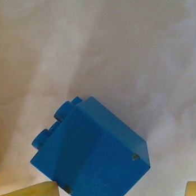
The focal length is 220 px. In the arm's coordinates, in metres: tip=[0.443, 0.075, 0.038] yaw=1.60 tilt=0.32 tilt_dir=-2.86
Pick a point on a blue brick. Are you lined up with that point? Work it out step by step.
Blue brick: at (90, 154)
Going straight down, the gripper lands at: (122, 192)
Error right in the image ~ -0.013 m
Error up in the image ~ 0.017 m
Image right, in the arm's axes = (cos(yaw), sin(yaw)) = (cos(1.60), sin(1.60)) = (-0.029, 1.000)
Image up, in the arm's axes = (-sin(yaw), cos(yaw)) = (-1.000, -0.029)
Move = error right * image right + error up * image up = -0.013 * (-0.029, 1.000) + 0.017 * (-1.000, -0.029) = (-0.017, -0.013) m
Target = tip + move = (0.443, 0.075) + (-0.017, -0.013) = (0.426, 0.062) m
Distance to move = sqrt((-0.017)**2 + (-0.013)**2) = 0.021 m
Lined up (within 0.02 m)? 0.021 >= 0.02, so no
